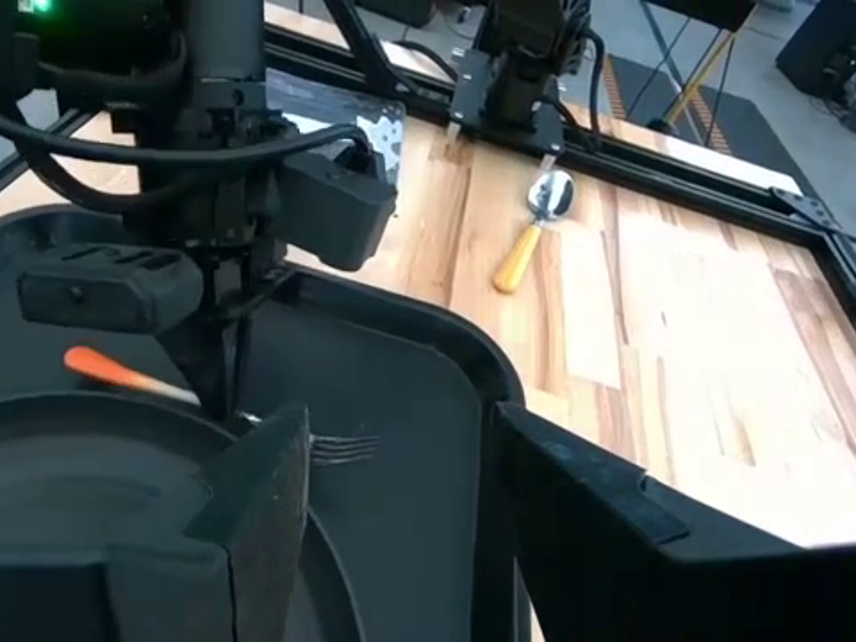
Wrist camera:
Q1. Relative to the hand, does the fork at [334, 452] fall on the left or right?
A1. left

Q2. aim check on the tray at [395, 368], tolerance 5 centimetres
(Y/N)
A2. N

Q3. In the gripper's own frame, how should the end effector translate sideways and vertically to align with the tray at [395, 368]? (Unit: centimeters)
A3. right: 1.6 centimetres, down: 10.3 centimetres

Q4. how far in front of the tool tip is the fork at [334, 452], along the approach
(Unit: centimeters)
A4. 18.3 centimetres

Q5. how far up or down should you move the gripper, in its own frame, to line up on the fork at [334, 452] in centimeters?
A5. down: 12.5 centimetres

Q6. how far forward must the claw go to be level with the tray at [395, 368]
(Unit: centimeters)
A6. 24.6 centimetres

